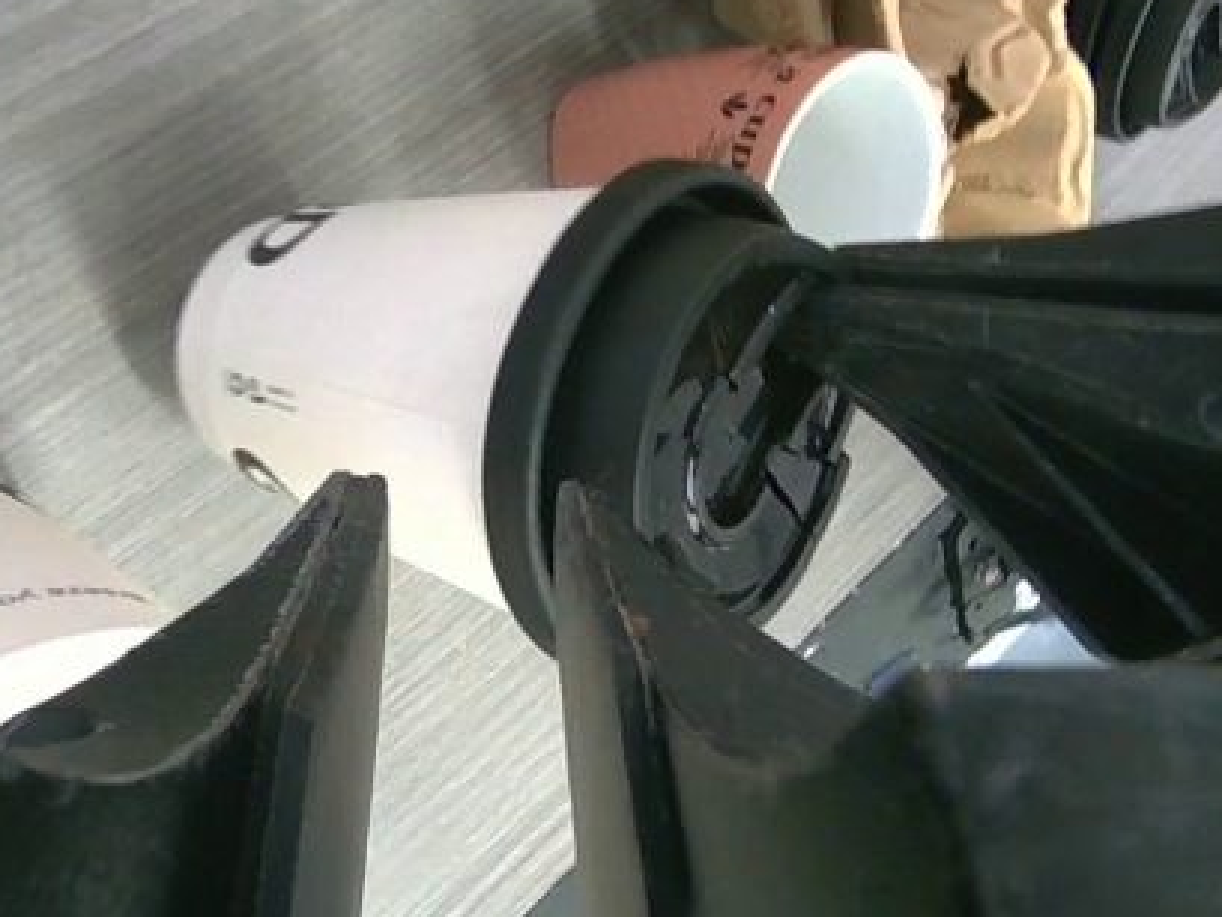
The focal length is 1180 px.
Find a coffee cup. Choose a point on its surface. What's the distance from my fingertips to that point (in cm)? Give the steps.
Where the fingertips would meet: at (466, 499), depth ≈ 14.9 cm
Coffee cup: at (838, 132), depth ≈ 29.7 cm
Ahead = object depth - fingertip depth = 29.7 - 14.9 = 14.8 cm
Right of the fingertips ≈ 9.1 cm
Down from the fingertips ≈ -7.5 cm
Total distance = √(ahead² + right² + down²) = √(14.8² + 9.1² + (-7.5)²) = 18.9 cm
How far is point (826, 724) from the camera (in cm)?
7.2
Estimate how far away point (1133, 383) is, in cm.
15.3
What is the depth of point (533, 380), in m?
0.171
